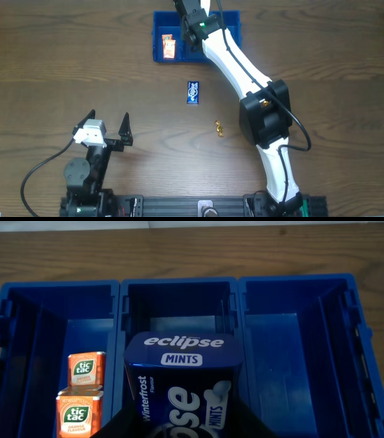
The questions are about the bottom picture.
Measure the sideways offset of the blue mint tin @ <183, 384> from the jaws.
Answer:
Left 0.2 centimeters.
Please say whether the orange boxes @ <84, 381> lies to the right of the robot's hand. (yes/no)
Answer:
No.
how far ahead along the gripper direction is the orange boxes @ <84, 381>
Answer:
About 7.9 centimeters.
